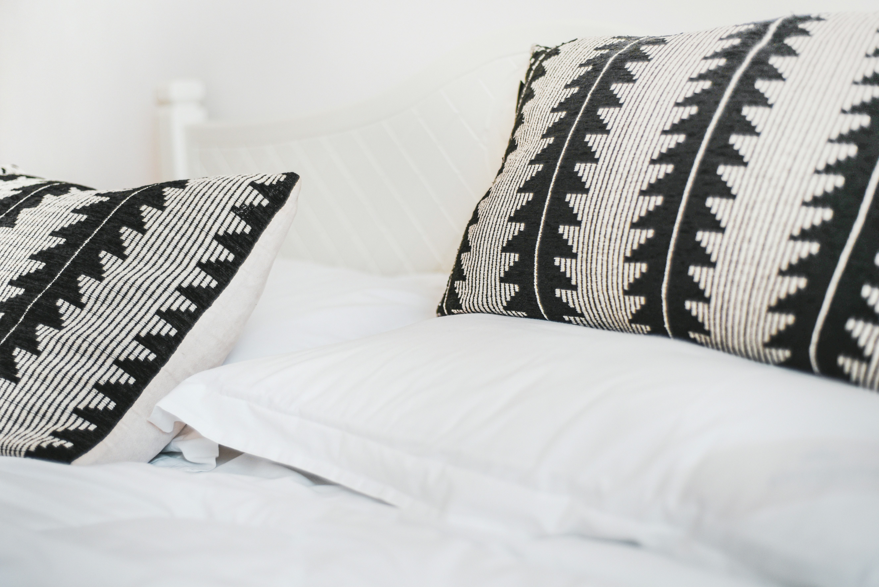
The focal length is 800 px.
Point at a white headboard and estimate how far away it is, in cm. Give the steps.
Location: (377, 155)
Endpoints: (166, 177), (616, 32)
Apparent size = sqrt((616 - 166)^2 + (177 - 32)^2) = 473 px
Physical size ≈ 70.6 cm
Distance = focal length * physical size / apparent size = 800 * 70.6 / 473 = 119.4 cm
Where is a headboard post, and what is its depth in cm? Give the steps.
Location: (177, 122)
Endpoints: (169, 179), (185, 79)
Apparent size = sqrt((185 - 169)^2 + (179 - 79)^2) = 101 px
Physical size ≈ 18.1 cm
Distance = focal length * physical size / apparent size = 800 * 18.1 / 101 = 143.4 cm
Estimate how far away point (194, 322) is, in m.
0.77
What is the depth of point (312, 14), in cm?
132.3
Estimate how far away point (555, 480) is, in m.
0.59
